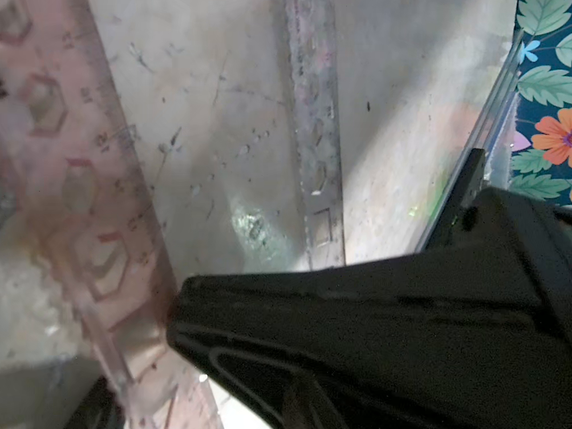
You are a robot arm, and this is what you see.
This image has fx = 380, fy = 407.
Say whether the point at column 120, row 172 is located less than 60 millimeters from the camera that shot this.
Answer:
no
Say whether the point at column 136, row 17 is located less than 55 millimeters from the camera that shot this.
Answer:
no
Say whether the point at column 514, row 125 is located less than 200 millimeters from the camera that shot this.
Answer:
no
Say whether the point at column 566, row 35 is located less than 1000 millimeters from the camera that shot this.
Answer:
yes
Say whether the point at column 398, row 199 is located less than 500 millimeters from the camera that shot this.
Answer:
yes
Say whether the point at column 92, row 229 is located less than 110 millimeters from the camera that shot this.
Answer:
yes
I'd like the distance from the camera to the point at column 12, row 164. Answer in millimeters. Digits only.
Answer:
61
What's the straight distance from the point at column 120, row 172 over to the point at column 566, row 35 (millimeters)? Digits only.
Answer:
599
